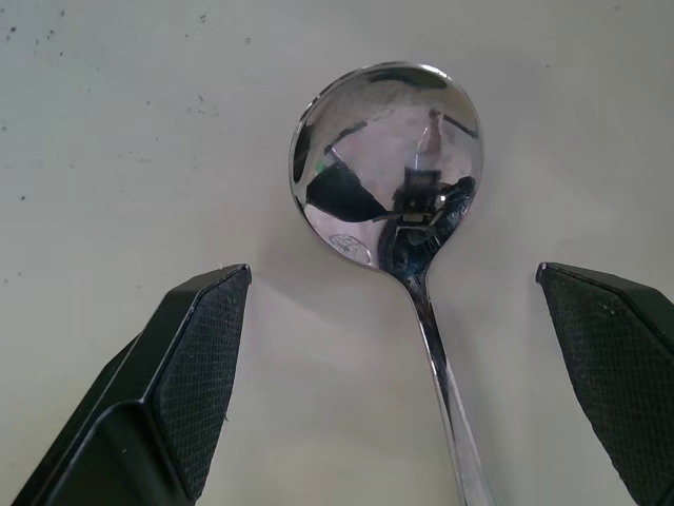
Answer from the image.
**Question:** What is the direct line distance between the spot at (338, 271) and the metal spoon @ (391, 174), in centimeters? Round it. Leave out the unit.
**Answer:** 3

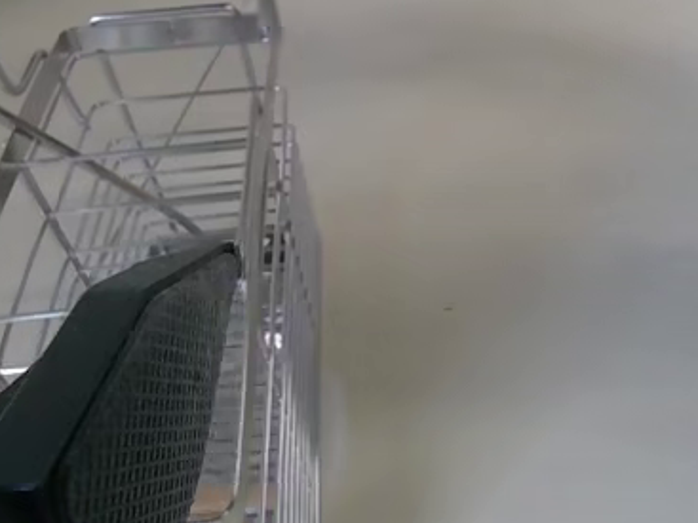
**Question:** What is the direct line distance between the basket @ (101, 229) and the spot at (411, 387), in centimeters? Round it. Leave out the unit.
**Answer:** 17

